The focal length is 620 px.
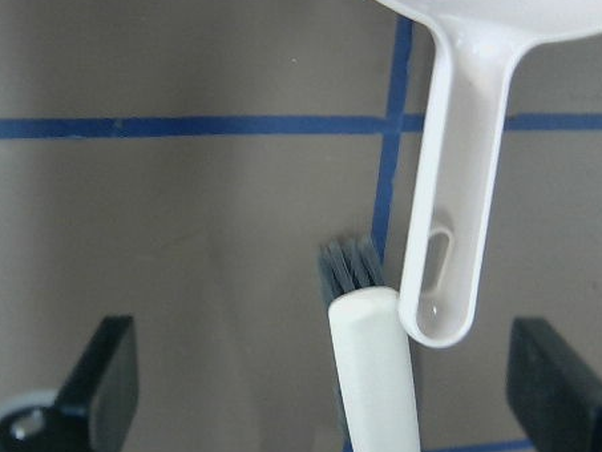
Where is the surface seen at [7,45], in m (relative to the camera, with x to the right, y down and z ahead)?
(-0.124, -0.076, 0.255)

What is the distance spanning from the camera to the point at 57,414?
0.326ft

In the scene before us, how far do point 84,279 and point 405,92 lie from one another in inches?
7.35

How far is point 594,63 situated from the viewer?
31.8 centimetres

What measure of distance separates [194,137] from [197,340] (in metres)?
0.119

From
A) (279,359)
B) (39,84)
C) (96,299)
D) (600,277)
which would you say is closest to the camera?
(39,84)

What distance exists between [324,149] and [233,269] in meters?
0.080

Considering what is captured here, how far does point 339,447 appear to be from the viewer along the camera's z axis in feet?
1.337

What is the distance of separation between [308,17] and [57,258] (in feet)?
0.553

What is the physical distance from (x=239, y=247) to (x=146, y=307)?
0.059 metres

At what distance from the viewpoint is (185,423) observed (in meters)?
0.373

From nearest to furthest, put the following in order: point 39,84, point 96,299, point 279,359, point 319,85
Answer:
point 39,84, point 319,85, point 96,299, point 279,359

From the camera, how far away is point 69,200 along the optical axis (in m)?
0.293

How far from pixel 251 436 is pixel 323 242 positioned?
5.44 inches

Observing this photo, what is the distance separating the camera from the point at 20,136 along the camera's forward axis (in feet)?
0.898

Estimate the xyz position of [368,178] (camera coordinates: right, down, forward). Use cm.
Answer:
(3.5, -2.4, 32.2)

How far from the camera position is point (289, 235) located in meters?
0.328

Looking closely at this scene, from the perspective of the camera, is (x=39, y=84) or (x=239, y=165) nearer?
(x=39, y=84)

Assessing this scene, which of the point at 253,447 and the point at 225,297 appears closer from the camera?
the point at 225,297

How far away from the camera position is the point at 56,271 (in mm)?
309

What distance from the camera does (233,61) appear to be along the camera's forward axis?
0.279 metres

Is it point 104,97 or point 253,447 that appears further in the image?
point 253,447

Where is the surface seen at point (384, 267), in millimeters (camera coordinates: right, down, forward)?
(46, 23, 351)
